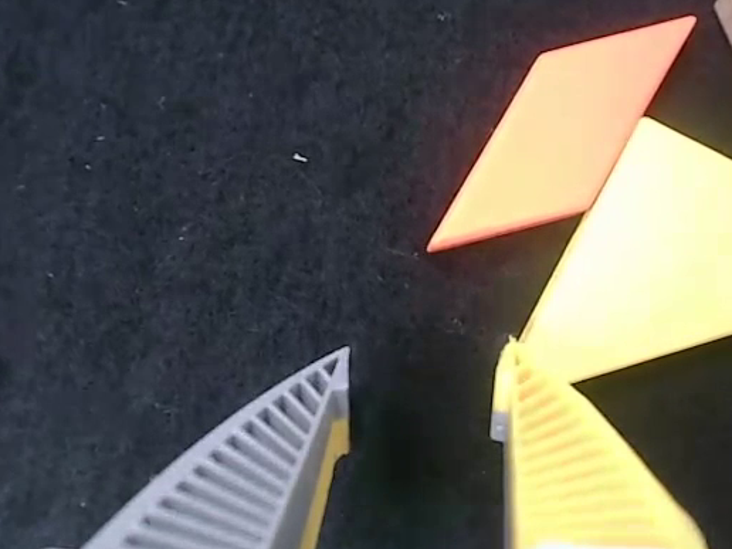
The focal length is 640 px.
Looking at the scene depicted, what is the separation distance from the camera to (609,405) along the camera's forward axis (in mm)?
136

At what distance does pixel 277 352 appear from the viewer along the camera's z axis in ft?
0.461

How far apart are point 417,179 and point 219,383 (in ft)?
0.204

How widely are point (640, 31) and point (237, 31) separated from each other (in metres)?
0.090

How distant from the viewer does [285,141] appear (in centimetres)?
14.5

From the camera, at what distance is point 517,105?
0.141 m

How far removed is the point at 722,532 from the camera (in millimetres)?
133

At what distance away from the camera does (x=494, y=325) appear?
0.139 m

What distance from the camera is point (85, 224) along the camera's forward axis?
0.145 meters

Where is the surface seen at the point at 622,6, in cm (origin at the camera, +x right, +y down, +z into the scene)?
(5.8, -6.1, 14.4)

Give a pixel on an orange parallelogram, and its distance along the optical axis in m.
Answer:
(563, 129), 0.139 m

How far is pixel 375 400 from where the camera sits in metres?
0.139

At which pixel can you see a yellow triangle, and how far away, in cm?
(698, 264), 13.2 cm

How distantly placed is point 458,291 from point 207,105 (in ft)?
0.229

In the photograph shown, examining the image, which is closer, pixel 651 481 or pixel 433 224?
pixel 651 481

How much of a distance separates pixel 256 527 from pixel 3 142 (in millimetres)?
111

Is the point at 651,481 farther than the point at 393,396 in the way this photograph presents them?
No

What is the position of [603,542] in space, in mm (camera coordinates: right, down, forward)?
(30, 33, 80)
